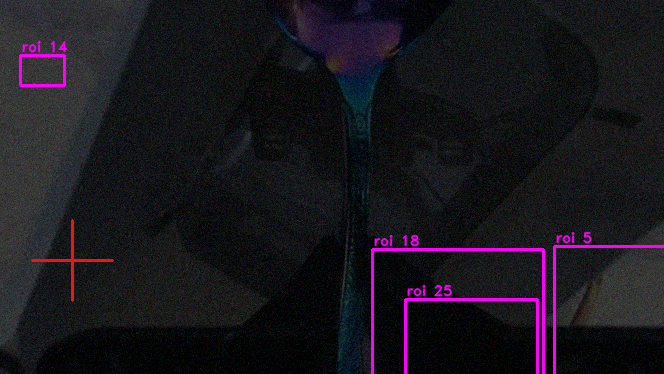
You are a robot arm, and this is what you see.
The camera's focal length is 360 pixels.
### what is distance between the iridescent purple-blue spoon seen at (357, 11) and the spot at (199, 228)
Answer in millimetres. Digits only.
123

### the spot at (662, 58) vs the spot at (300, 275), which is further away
spot at (662, 58)

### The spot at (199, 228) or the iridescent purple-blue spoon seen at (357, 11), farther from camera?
spot at (199, 228)

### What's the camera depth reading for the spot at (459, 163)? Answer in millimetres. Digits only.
153

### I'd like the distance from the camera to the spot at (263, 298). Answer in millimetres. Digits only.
181

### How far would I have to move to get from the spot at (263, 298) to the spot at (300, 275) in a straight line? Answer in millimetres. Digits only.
114

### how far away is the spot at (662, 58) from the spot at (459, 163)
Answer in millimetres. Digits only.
79

